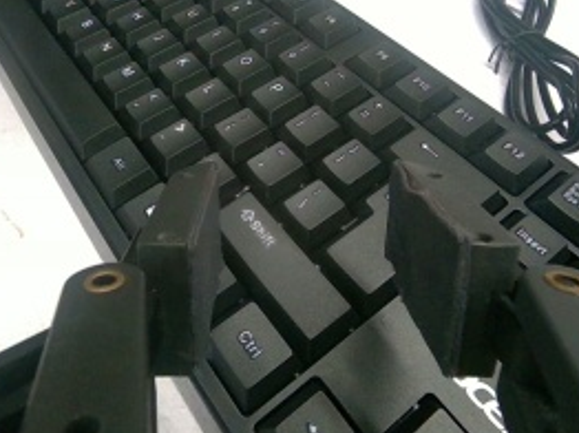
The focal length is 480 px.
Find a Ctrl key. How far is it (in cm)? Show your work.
Position in the image: (250, 354)
Opposite edges: (224, 324), (276, 393)
Span in pixels = √((276 - 224)² + (393 - 324)²) = 86 px
True span ≈ 2.0 cm
Depth = focal length × true span / span in pixels = 480 × 2.0 / 86 = 11.2 cm
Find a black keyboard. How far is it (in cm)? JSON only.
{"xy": [182, 58], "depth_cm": 18.0}
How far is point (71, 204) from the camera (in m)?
0.168
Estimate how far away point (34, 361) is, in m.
0.065
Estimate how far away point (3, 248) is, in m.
0.159
